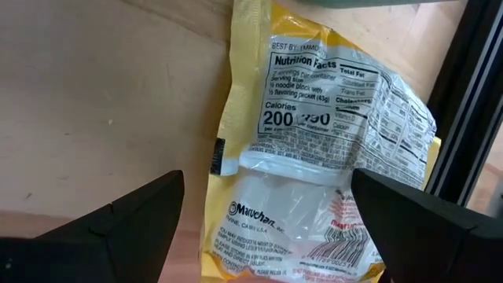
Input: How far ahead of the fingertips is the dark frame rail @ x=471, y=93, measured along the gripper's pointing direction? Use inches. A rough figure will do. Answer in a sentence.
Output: The approach-axis offset between the TCP and the dark frame rail @ x=471, y=93 is 3 in.
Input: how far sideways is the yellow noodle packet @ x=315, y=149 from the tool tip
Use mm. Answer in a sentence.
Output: Compared with the fingertips, the yellow noodle packet @ x=315, y=149 sits off to the side by 16 mm to the right.
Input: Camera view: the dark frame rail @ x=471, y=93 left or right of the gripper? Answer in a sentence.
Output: To grasp the dark frame rail @ x=471, y=93, the jaws have to slide right.
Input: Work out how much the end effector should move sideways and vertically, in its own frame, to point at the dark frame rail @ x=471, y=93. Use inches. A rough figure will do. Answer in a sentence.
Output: Aligning the claw with the dark frame rail @ x=471, y=93 in gripper coordinates takes 6 in to the right and 1 in up.
